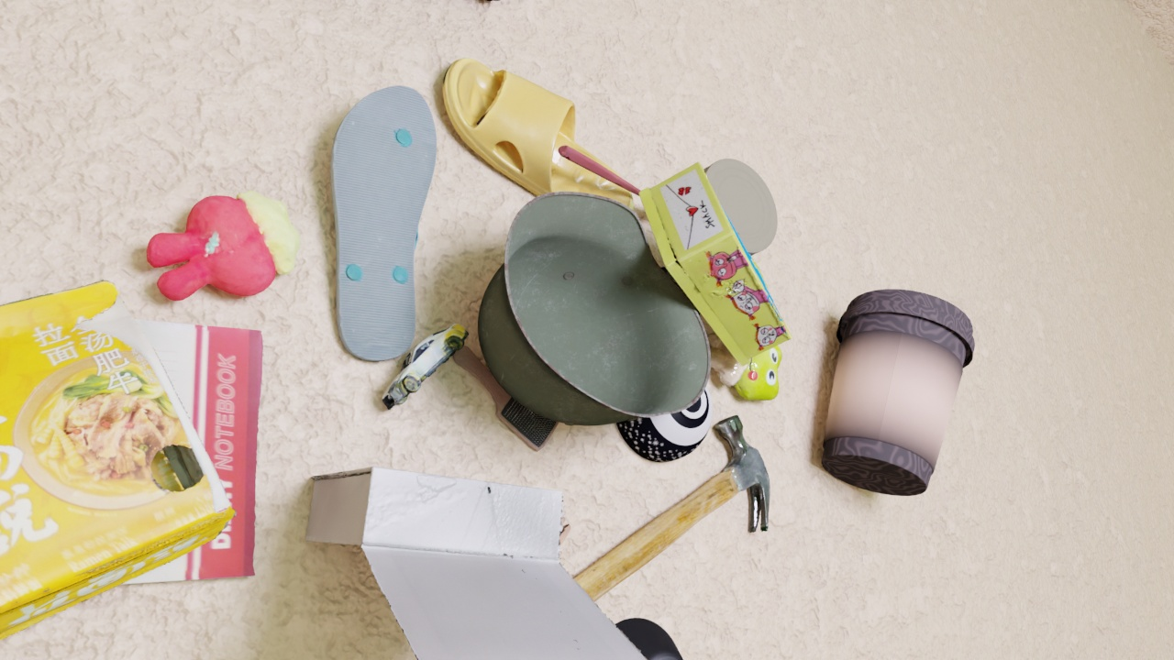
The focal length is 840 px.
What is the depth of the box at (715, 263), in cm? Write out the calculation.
Edge pixels: (665, 181), (757, 355)
True size across the view ≈ 21.9 cm
Size in pixels = √((757 - 665)² + (355 - 181)²) = 197 px
Depth = focal length × true size / size in pixels = 840 × 21.9 / 197 = 93.4 cm
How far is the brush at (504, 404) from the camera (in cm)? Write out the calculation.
Edge pixels: (452, 357), (547, 440)
True size across the view ≈ 12.8 cm
Size in pixels = √((547 - 452)² + (440 - 357)²) = 126 px
Depth = focal length × true size / size in pixels = 840 × 12.8 / 126 = 85.3 cm
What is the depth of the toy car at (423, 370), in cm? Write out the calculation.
Edge pixels: (382, 400), (461, 325)
True size across the view ≈ 10.4 cm
Size in pixels = √((461 - 382)² + (400 - 325)²) = 109 px
Depth = focal length × true size / size in pixels = 840 × 10.4 / 109 = 80.1 cm
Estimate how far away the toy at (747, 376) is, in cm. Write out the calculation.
Edge pixels: (710, 364), (780, 364)
True size across the view ≈ 8.6 cm
Size in pixels = 780 - 710 = 70 px
Depth = focal length × true size / size in pixels = 840 × 8.6 / 70 = 103.2 cm
